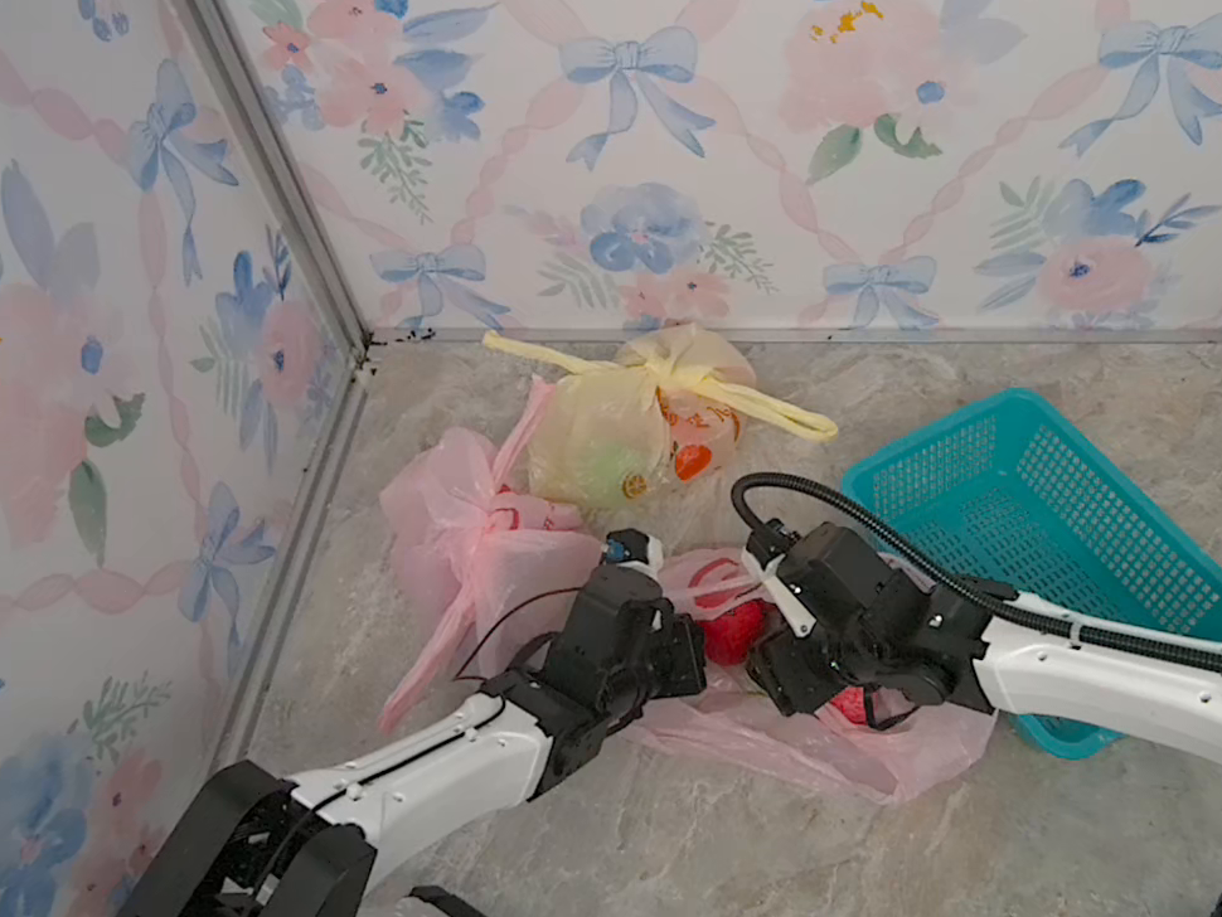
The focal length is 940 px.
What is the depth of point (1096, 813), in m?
0.861
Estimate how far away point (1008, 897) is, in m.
0.815
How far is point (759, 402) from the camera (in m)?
1.028
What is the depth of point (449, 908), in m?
0.673
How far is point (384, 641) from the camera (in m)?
0.966
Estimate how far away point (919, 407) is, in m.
1.169
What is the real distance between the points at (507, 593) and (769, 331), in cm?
56.0
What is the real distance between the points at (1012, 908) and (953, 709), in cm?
31.9
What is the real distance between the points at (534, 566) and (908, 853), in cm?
42.3
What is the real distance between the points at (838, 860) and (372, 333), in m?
0.893
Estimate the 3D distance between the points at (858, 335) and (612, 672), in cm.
69.7
